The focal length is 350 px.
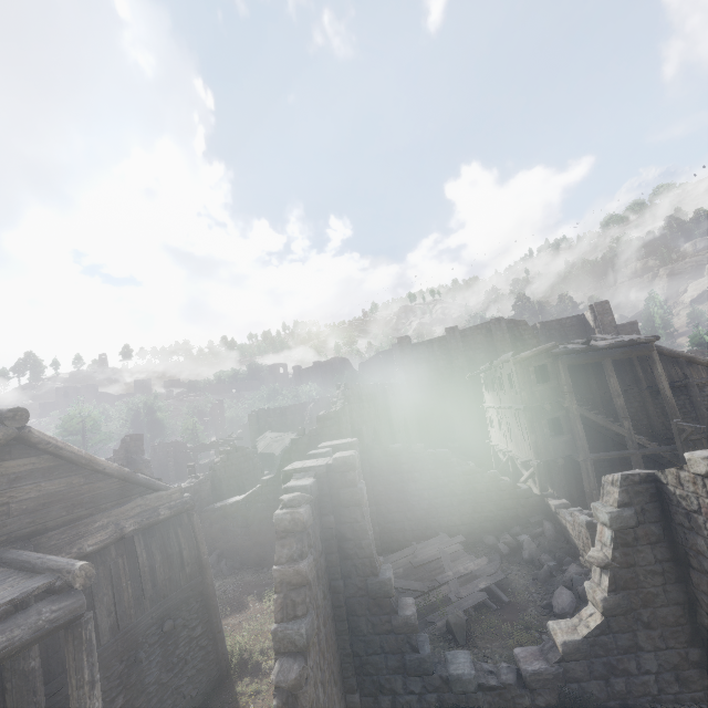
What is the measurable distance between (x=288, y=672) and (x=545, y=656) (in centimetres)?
686

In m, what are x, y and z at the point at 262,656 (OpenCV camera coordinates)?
(-2.96, 9.82, 11.48)

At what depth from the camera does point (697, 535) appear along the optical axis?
8.03 m

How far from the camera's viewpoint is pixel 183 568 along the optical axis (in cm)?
1072

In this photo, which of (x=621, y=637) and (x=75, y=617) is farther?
(x=621, y=637)

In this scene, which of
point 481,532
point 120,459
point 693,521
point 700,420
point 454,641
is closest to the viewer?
point 693,521

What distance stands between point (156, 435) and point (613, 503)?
214 feet

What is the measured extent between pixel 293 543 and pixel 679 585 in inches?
374

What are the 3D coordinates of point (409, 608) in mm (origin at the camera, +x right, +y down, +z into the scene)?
(1515, 6916, 9602)

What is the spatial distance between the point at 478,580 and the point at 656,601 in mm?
6411

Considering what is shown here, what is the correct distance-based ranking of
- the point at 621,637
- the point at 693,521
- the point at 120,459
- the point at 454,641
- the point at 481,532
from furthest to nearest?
the point at 120,459
the point at 481,532
the point at 454,641
the point at 621,637
the point at 693,521

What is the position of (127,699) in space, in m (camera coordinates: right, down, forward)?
(-5.45, 8.33, 8.53)

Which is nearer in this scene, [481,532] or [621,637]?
[621,637]

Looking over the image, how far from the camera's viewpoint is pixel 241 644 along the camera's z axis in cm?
1198

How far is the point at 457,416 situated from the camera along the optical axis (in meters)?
34.7

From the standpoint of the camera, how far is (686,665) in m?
8.46

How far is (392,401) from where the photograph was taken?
27.2 m

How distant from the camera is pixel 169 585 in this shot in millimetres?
10203

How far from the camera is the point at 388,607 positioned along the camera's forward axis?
31.1ft

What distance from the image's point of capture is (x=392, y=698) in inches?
360

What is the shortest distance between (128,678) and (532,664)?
1003 centimetres

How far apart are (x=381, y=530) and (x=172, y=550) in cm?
1103

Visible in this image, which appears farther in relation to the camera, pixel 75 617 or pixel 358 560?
pixel 358 560
